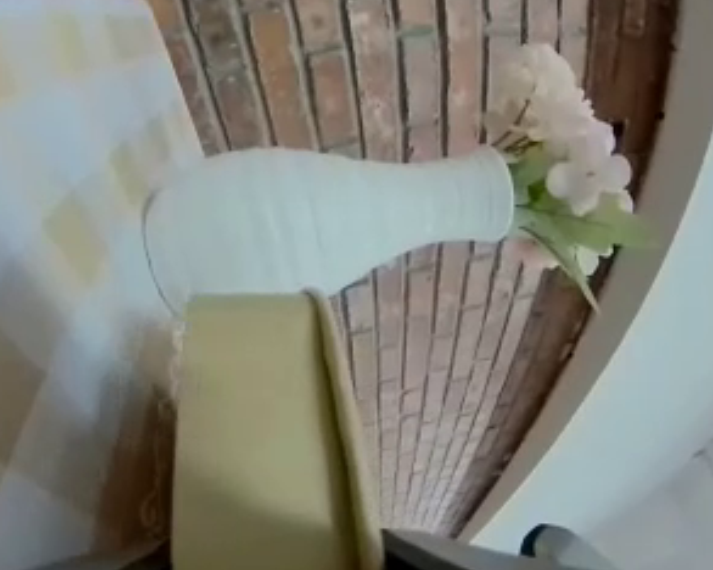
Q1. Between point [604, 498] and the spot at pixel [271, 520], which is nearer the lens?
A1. The spot at pixel [271, 520] is nearer.

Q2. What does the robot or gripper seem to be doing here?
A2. It seems to be holding or moving a yellow-green, flat-sided object next to a white vase, though the exact task isn't clear.

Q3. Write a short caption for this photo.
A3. A sideways view of a white vase of pale flowers against a brick wall, with a yellow-green object in front.

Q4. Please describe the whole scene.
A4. The view is turned on its side and shows a white vase holding pale flowers with green leaves, standing on a yellow and white checked cloth. Behind it is a wall of reddish-brown bricks. A yellow-green object with flat sides is in the foreground, with dark parts of what looks like the gripper at the edge of the photo.

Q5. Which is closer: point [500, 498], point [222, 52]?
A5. Point [222, 52] is the nearer one.

